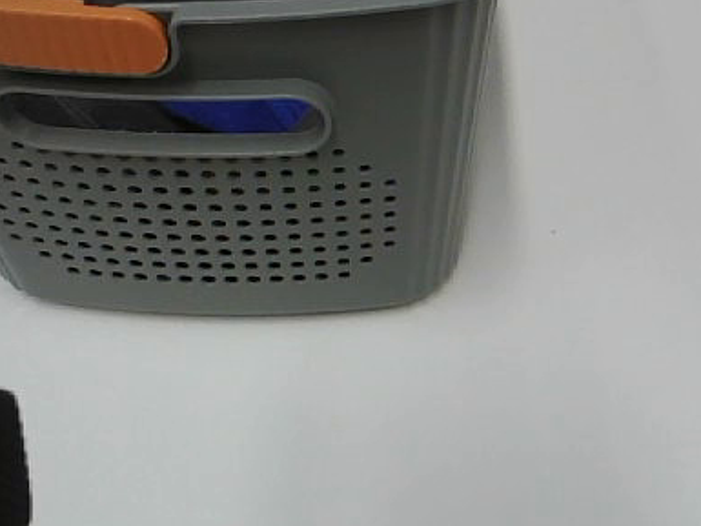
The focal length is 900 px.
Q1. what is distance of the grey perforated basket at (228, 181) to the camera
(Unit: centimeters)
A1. 35.6 centimeters

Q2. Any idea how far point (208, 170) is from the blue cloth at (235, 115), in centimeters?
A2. 2.6 centimeters

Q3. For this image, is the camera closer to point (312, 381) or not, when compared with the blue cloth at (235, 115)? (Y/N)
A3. N

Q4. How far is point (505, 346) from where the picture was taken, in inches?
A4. 16.8 inches

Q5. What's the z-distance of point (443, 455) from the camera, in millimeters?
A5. 393 millimeters

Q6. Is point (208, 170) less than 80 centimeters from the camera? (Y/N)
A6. Y

